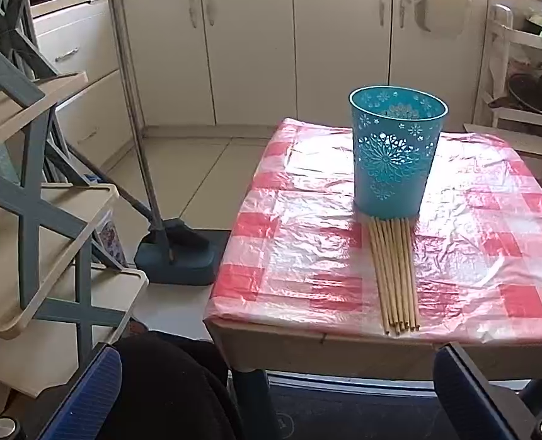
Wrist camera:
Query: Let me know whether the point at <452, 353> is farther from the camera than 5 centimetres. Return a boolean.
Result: True
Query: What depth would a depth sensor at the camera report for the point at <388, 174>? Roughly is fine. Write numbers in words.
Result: Forty-eight centimetres
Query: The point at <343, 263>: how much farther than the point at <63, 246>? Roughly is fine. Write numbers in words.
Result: Six centimetres
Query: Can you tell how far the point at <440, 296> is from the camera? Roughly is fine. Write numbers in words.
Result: Forty-one centimetres
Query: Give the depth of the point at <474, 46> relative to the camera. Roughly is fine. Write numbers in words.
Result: One hundred twenty-five centimetres
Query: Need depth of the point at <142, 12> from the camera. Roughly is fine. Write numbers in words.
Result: One hundred forty-four centimetres
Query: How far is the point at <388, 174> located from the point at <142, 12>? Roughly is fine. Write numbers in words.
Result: One hundred forty-six centimetres
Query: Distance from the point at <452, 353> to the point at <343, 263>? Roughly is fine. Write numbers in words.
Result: Thirty-six centimetres
